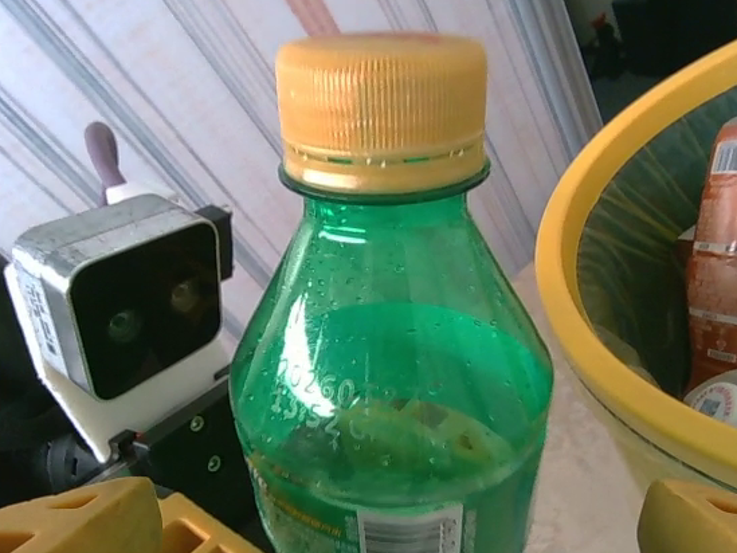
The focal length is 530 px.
Which border of the frame, right or left, lies furthest from the cap seen at [725, 401]? Format: JSON
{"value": "left"}
For a person facing the camera, which one is on their left, the cap seen at [725, 401] or the bottle seen at [391, 379]? Format: JSON
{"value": "the cap"}
